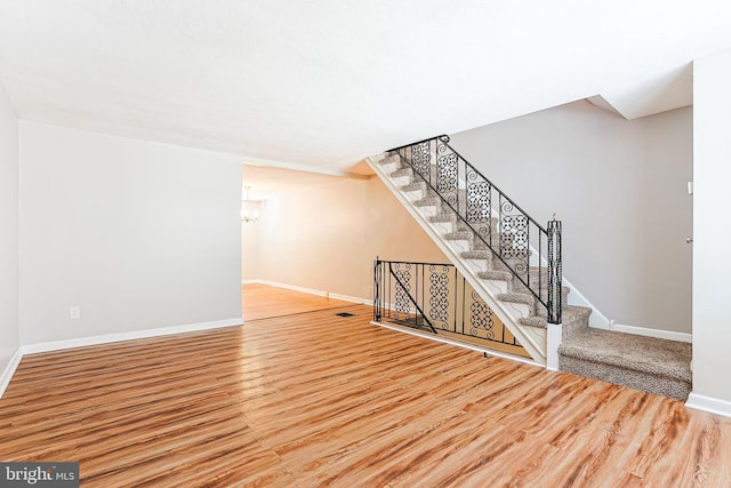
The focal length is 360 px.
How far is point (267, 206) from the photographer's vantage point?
1028cm

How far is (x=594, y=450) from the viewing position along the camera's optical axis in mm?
2053

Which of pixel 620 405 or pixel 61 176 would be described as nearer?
pixel 620 405

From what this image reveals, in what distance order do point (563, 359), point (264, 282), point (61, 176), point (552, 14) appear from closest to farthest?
point (552, 14), point (563, 359), point (61, 176), point (264, 282)

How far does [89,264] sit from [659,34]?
5.57 metres

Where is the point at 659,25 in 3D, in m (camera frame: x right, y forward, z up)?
(1.72, 2.13, 1.28)

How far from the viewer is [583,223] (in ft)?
14.1

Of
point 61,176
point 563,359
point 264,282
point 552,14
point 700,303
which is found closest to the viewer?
point 552,14

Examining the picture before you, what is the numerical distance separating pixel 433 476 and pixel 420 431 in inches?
16.8

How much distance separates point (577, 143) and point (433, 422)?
12.2 ft

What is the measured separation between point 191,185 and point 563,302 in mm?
4928

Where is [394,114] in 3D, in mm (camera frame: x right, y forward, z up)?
(292, 3643, 1295)

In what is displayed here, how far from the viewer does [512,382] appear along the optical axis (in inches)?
120

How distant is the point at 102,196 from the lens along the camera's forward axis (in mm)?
4270

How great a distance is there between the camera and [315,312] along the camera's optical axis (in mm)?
6152

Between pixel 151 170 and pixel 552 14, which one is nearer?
pixel 552 14

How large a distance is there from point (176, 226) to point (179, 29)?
3161 mm

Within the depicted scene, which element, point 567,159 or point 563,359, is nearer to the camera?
point 563,359

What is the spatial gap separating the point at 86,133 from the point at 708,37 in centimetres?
566

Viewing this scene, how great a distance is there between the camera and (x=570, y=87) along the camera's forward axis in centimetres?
301

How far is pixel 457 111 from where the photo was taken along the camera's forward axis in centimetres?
357

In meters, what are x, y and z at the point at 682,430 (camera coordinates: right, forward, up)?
(1.98, 2.27, -1.16)

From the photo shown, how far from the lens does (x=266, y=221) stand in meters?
10.3
